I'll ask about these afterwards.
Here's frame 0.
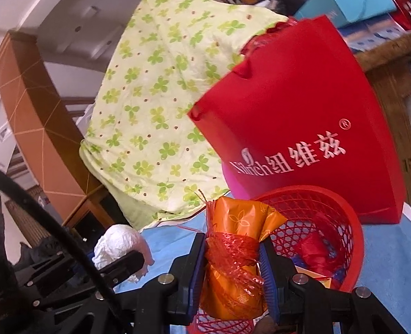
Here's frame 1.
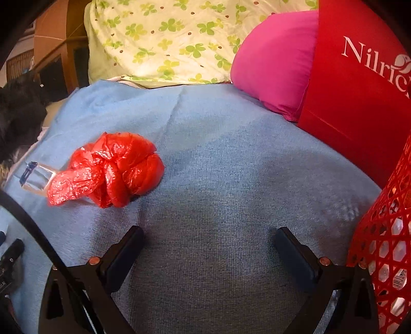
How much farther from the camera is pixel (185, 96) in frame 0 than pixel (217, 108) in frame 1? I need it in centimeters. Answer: 92.6 centimetres
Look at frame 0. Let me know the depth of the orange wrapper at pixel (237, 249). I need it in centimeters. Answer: 10.1 centimetres
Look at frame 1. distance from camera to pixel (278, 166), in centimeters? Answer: 16.3 centimetres
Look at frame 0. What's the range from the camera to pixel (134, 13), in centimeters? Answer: 116.9 centimetres
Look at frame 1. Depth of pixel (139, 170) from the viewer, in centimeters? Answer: 11.0 centimetres
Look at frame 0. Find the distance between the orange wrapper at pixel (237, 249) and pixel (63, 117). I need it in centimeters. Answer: 186.4 centimetres
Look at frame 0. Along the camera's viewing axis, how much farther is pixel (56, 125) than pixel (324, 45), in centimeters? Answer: 113.0 centimetres
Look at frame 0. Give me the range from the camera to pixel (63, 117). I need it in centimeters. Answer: 144.0 centimetres
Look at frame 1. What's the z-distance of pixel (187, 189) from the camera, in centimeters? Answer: 14.1 centimetres
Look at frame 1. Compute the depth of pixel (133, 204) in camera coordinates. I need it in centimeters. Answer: 13.0 centimetres
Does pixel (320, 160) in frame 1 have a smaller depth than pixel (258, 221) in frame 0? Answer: No
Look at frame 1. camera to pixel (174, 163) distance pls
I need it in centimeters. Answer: 16.5 centimetres
